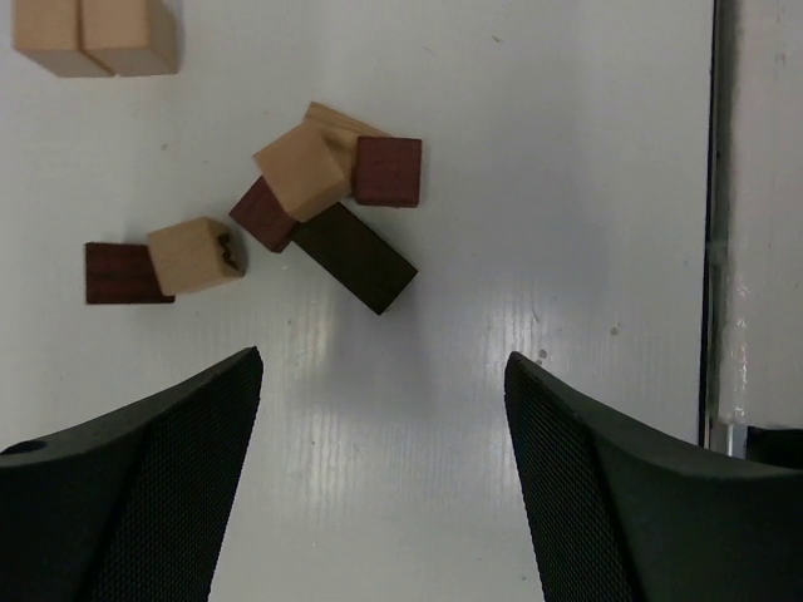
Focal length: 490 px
If things can only be pushed rightward in the camera's view, which of the light tan block at 193,256 or the dark brown wood block at 335,238 should be pushed to widen the gap between them?
the dark brown wood block

Trimming the picture from its left side, which would disappear sooner: the dark brown wood block at 335,238 or the light tan block at 193,256?
the light tan block

